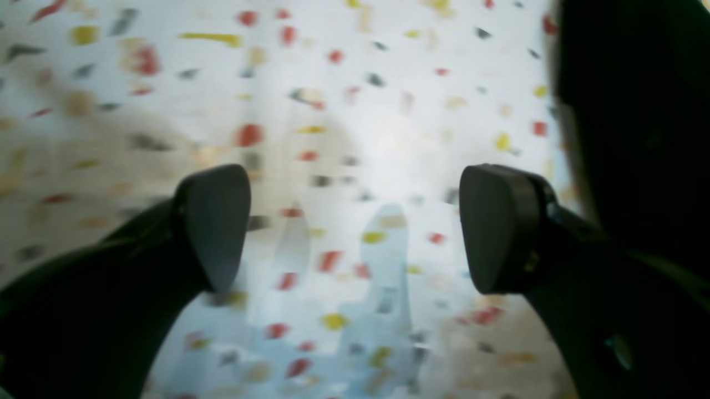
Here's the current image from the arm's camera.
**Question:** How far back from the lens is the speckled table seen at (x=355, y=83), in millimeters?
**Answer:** 166

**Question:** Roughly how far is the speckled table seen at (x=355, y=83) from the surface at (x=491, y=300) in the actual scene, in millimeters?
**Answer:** 147

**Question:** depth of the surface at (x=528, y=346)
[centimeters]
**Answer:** 17.9

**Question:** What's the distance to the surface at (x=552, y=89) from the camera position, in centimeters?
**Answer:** 18.2

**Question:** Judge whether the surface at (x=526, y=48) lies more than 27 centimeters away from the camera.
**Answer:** No

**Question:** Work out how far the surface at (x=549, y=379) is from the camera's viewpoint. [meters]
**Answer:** 0.180

